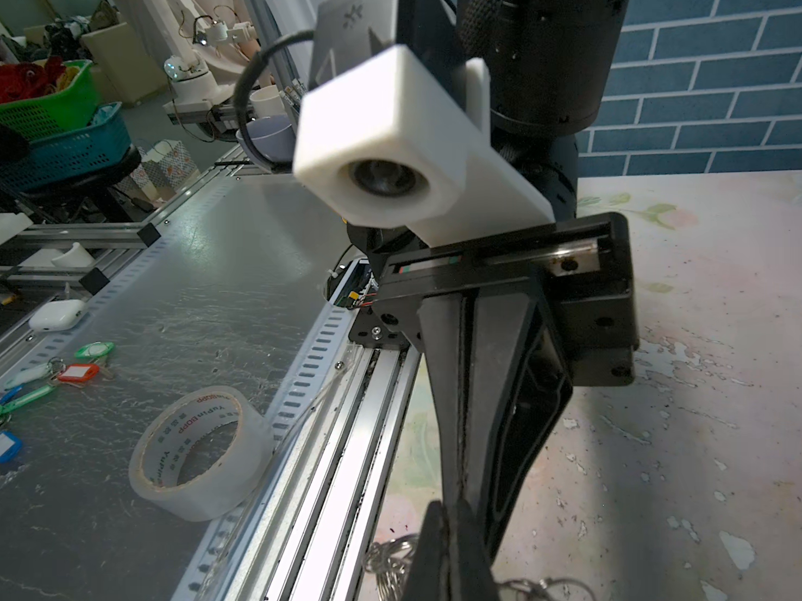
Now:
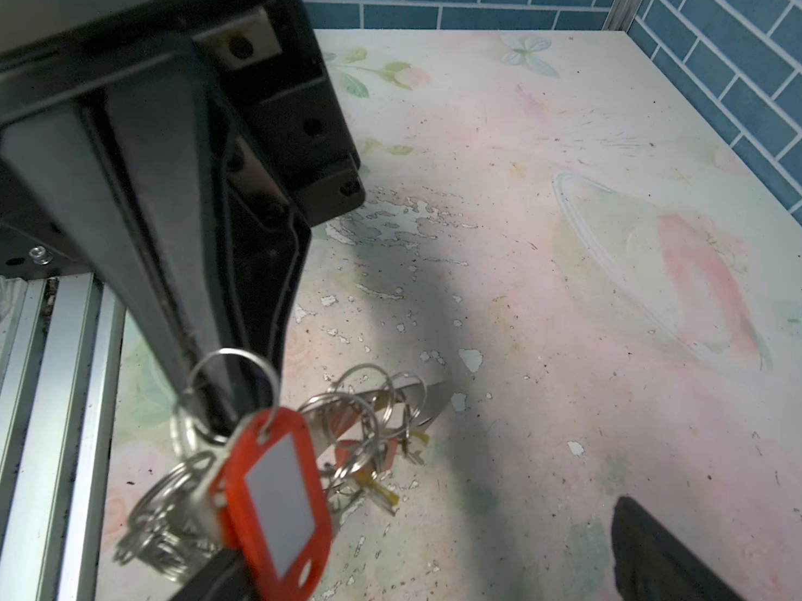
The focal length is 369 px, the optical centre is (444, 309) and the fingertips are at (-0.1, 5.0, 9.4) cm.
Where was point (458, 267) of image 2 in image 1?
[723, 428]
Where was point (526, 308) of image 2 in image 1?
out of view
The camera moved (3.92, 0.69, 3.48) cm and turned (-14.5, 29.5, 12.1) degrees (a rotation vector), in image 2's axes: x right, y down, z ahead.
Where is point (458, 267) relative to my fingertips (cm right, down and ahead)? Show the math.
In image 1: (723, 428)
Lens distortion: small
Without the rotation = (723, 428) rotated by (14.5, -29.5, -12.1) degrees = (495, 287)
Parallax in x = 495 - 458 = 37 px
Pixels from centre = 495 - 444 = 51 px
Depth = (focal length × move right - pixels from centre × move ahead) / parallax = (369 × 3.92 - 51 × 3.48) / 37 = (1446.48 - 177.48) / 37 = 1269 / 37 = 34.3 cm
Right of the camera ≈ 1.3 cm
Down from the camera ≈ -3.6 cm
From the fingertips = (right, down, depth) - fingertips = (1.3, -3.6, 34.3) - (-0.1, 5.0, 9.4) = (1.4, -8.6, 24.9) cm
Between the fingers? no
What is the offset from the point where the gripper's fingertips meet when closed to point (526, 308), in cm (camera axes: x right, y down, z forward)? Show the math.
In image 1: out of view, so can't triangulate
Depth by eye ≈ 32.9 cm
Right of the camera = (x - centre x) × depth / focal length = (526 - 444) × 32.9 / 369 = 7.3 cm
Down from the camera = (y - centre y) × depth / focal length = (308 - 309) × 32.9 / 369 = -0.1 cm
From the fingertips = (right, down, depth) - fingertips = (7.3, -0.1, 32.9) - (-0.1, 5.0, 9.4) = (7.4, -5.1, 23.5) cm
Between the fingers? no
